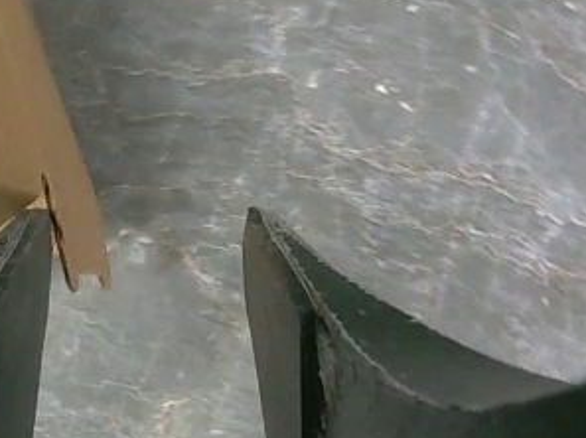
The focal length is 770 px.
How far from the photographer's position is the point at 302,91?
0.275 metres

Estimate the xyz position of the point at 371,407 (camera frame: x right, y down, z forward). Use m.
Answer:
(0.006, 0.016, 0.070)

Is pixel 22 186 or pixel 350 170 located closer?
pixel 22 186

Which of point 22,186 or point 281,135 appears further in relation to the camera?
point 281,135

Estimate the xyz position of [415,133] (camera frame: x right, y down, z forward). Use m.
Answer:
(0.043, -0.031, 0.285)

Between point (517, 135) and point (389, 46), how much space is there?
56 millimetres

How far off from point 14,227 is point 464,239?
0.629 feet

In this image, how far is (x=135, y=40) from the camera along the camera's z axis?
0.262 metres

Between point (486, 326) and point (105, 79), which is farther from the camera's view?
point (486, 326)

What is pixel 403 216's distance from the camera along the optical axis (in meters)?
0.282

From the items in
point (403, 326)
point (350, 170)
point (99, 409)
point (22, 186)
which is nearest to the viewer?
point (403, 326)

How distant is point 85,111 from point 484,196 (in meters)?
0.144

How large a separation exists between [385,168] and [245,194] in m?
0.051

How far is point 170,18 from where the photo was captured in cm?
26.5

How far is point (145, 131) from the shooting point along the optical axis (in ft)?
0.857

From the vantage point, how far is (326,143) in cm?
27.6

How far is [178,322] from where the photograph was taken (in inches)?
10.29

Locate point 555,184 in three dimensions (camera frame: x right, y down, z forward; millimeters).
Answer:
(92, -13, 296)

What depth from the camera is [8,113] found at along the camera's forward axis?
0.437ft

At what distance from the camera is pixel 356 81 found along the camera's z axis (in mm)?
280

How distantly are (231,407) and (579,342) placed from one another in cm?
12.4

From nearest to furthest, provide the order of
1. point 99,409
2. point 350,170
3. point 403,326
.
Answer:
point 403,326 → point 99,409 → point 350,170

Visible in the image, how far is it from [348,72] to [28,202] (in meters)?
0.165
